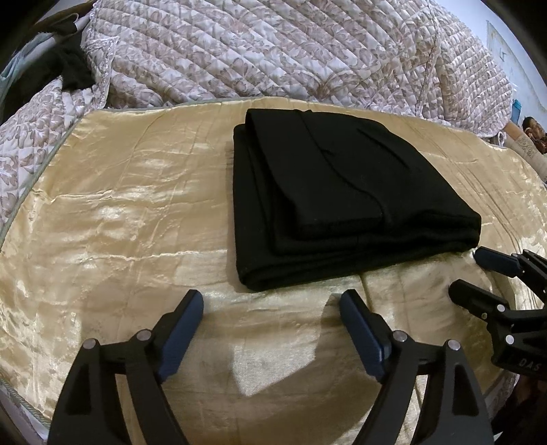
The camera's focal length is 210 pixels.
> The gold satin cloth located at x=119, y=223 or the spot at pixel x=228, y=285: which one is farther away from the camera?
the gold satin cloth located at x=119, y=223
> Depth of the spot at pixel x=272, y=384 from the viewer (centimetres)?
8.3 centimetres
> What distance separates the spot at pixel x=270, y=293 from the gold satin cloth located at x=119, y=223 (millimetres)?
144 millimetres
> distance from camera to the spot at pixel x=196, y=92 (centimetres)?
32.6 centimetres
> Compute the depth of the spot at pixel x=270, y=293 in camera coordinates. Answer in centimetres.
11.7 centimetres
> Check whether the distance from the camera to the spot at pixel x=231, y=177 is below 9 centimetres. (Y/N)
N
